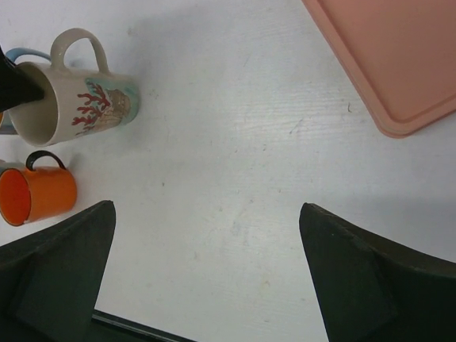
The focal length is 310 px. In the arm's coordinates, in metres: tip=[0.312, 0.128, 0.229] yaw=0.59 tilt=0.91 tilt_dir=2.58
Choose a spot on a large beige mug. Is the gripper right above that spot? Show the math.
Large beige mug: at (85, 102)
Going straight down, the gripper lands at: (303, 174)
Offset right in the picture: about -0.226 m
Offset up in the picture: about 0.081 m
Picture right, in the arm's axes = (cos(yaw), sin(yaw)) = (cos(0.59), sin(0.59)) = (0.831, 0.556)
Picture up, in the arm's axes = (-sin(yaw), cos(yaw)) = (-0.556, 0.831)
Move = offset right * picture right + offset up * picture up = -0.226 * (0.831, 0.556) + 0.081 * (-0.556, 0.831) = (-0.233, -0.058) m
New position = tip + move = (0.312, 0.128) + (-0.233, -0.058) = (0.079, 0.070) m
Length of the move = sqrt((-0.233)^2 + (-0.058)^2) = 0.240 m
Lined up (within 0.02 m)? 0.240 >= 0.02, so no
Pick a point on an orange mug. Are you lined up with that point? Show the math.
Orange mug: at (32, 194)
Going straight down, the gripper lands at: (303, 174)
Offset right in the picture: about -0.364 m
Offset up in the picture: about -0.038 m
Picture right, in the arm's axes = (cos(yaw), sin(yaw)) = (cos(0.59), sin(0.59)) = (0.831, 0.556)
Picture up, in the arm's axes = (-sin(yaw), cos(yaw)) = (-0.556, 0.831)
Move = offset right * picture right + offset up * picture up = -0.364 * (0.831, 0.556) + (-0.038) * (-0.556, 0.831) = (-0.281, -0.234) m
New position = tip + move = (0.312, 0.128) + (-0.281, -0.234) = (0.031, -0.106) m
Length of the move = sqrt((-0.281)^2 + (-0.234)^2) = 0.366 m
Lined up (within 0.02 m)? 0.366 >= 0.02, so no
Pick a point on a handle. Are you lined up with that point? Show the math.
Handle: at (74, 35)
Going straight down, the gripper lands at: (303, 174)
Offset right in the picture: about -0.229 m
Offset up in the picture: about 0.154 m
Picture right, in the arm's axes = (cos(yaw), sin(yaw)) = (cos(0.59), sin(0.59)) = (0.831, 0.556)
Picture up, in the arm's axes = (-sin(yaw), cos(yaw)) = (-0.556, 0.831)
Move = offset right * picture right + offset up * picture up = -0.229 * (0.831, 0.556) + 0.154 * (-0.556, 0.831) = (-0.276, 0.001) m
New position = tip + move = (0.312, 0.128) + (-0.276, 0.001) = (0.036, 0.129) m
Length of the move = sqrt((-0.276)^2 + 0.001^2) = 0.276 m
Lined up (within 0.02 m)? 0.276 >= 0.02, so no
